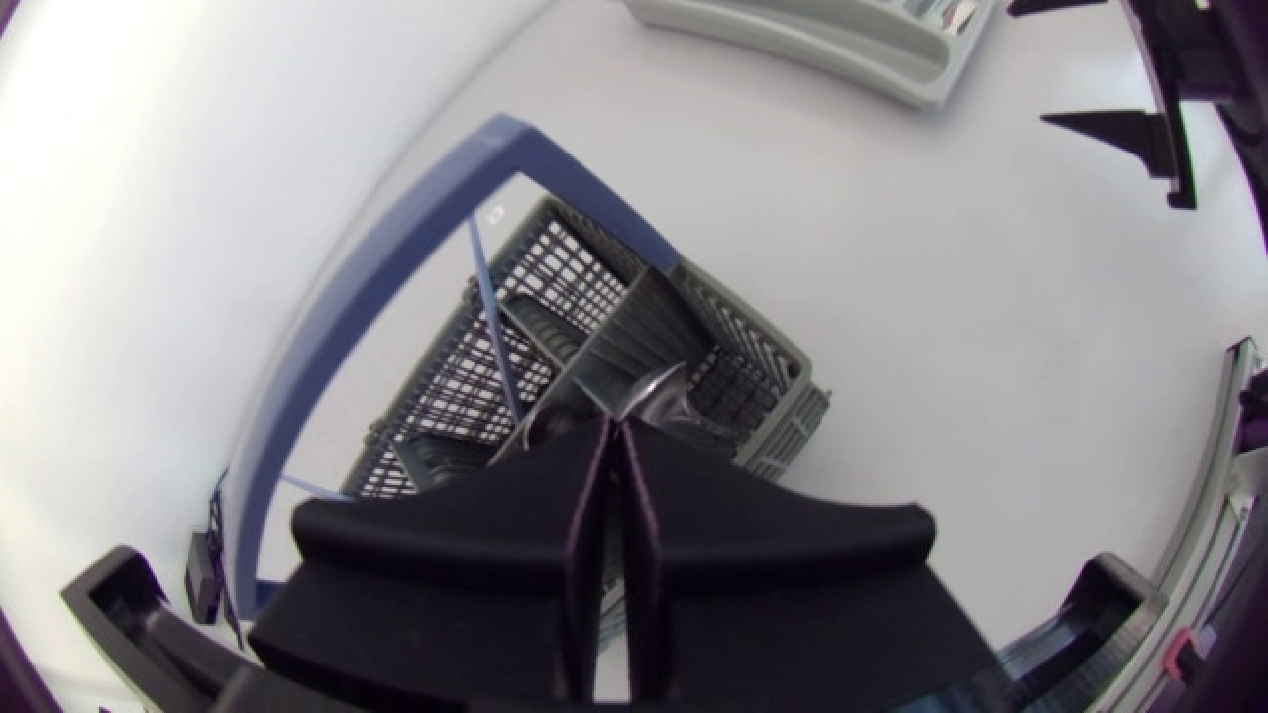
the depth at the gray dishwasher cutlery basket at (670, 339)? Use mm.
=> It's 211 millimeters away.
